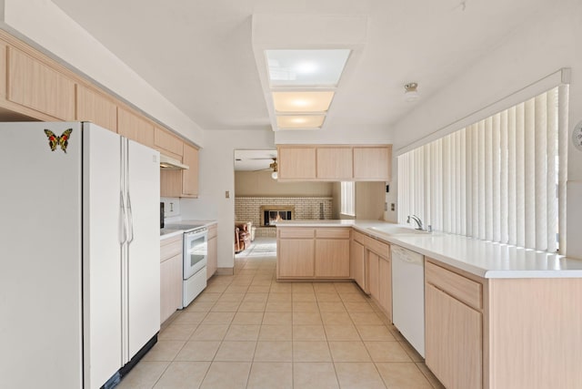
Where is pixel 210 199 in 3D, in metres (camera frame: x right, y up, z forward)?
(-1.31, -0.09, 4.53)

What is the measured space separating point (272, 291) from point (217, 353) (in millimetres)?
1535

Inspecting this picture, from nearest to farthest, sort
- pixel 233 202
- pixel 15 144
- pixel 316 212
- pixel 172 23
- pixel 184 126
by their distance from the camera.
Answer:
pixel 15 144, pixel 172 23, pixel 184 126, pixel 233 202, pixel 316 212

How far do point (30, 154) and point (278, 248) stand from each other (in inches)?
117

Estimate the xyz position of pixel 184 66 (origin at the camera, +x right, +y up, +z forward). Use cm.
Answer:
(-91, 109, 235)

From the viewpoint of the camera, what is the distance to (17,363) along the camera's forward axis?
1.48 meters

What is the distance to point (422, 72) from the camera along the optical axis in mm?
2410

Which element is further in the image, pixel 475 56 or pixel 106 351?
pixel 475 56

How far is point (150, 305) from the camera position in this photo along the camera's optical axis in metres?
2.14

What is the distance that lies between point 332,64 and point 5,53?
6.16 feet

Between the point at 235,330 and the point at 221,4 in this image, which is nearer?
the point at 221,4

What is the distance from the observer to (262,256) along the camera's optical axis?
19.7ft

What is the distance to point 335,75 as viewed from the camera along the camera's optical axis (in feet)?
7.13

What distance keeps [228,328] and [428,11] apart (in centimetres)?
291

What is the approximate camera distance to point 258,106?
338cm

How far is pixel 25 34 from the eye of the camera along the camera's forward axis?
146 cm

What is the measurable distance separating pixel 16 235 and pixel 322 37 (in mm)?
2053

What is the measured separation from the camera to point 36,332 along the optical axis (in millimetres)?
1485

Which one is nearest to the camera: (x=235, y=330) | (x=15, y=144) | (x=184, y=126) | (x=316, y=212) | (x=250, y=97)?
(x=15, y=144)

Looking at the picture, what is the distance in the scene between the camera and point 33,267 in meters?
1.49

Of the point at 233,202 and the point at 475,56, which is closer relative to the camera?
the point at 475,56

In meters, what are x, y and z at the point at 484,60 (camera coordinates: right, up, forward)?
(1.47, 1.02, 2.12)

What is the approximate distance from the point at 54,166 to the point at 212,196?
119 inches
